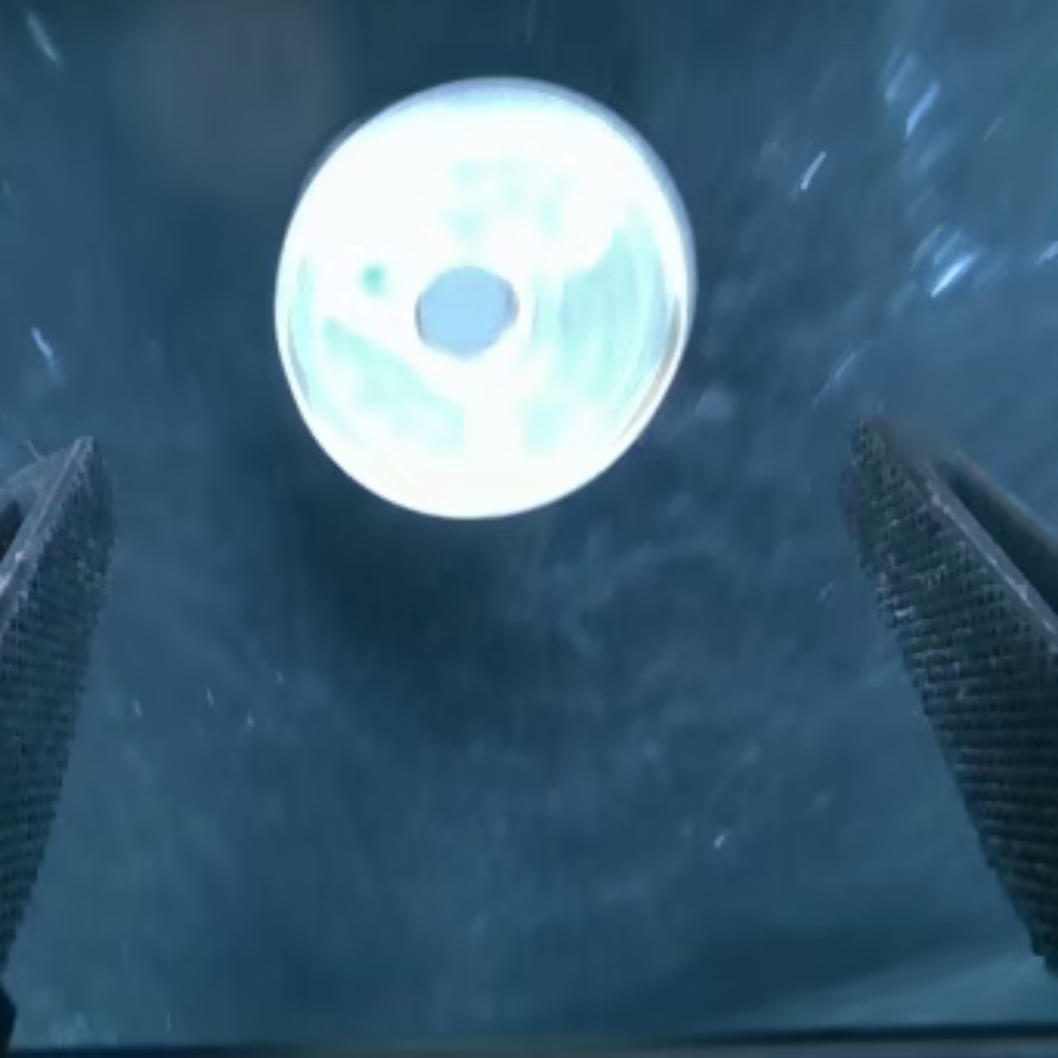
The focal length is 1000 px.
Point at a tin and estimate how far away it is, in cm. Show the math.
Location: (484, 295)
Edges: (485, 81), (485, 515)
Size in pixels = 515 - 81 = 434 px
Actual size: about 6.8 cm
Distance from the camera = focal length * actual size / size in pixels = 1000 * 6.8 / 434 = 15.7 cm
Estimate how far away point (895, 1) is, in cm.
18.0
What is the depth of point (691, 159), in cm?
18.7
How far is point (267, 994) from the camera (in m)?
0.256
